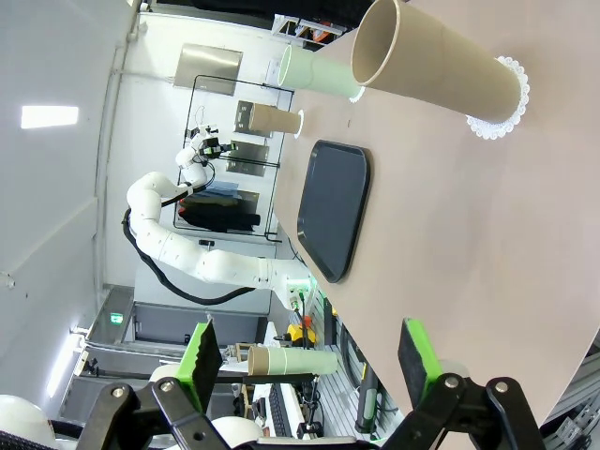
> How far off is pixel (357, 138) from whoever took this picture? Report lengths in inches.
24.9 in.
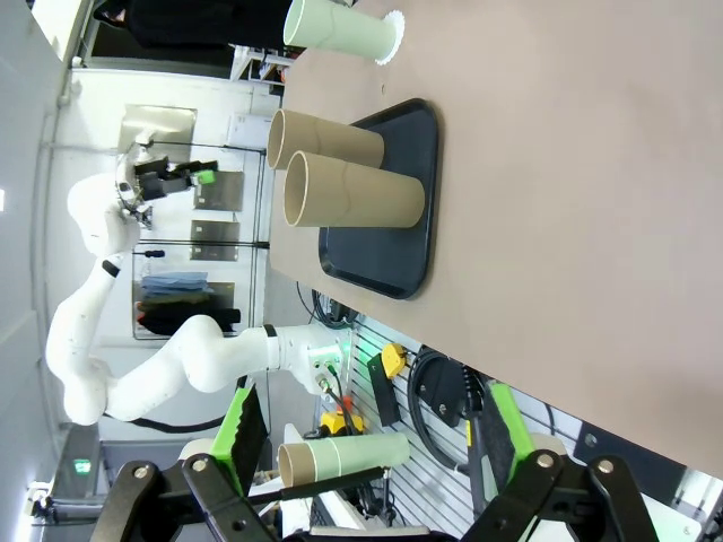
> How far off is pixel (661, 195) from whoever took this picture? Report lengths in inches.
9.3 in.
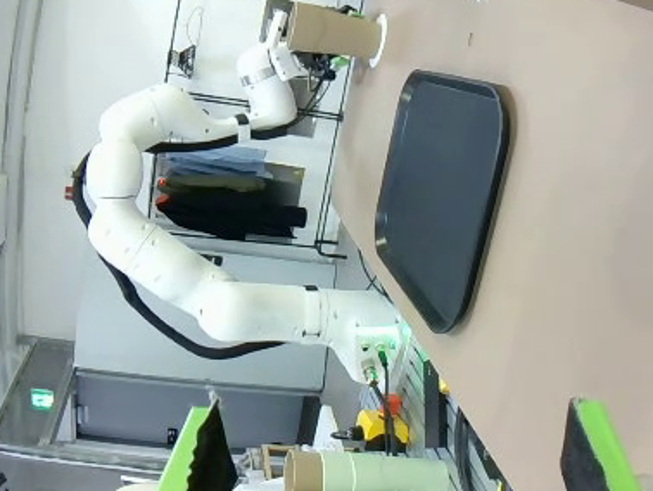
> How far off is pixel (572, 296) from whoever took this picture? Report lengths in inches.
17.2 in.
